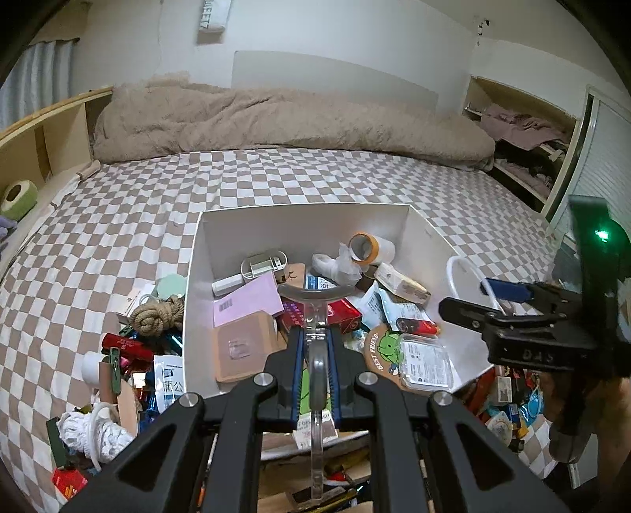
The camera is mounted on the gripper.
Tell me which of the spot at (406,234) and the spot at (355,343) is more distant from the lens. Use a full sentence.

Seen from the camera, of the spot at (406,234) and the spot at (355,343) the further one is the spot at (406,234).

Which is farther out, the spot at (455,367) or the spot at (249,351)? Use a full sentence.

Depth comparison of the spot at (455,367) and the spot at (249,351): the farther is the spot at (455,367).

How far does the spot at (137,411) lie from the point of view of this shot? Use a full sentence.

Measured from the camera, the spot at (137,411) is 6.5 inches away.

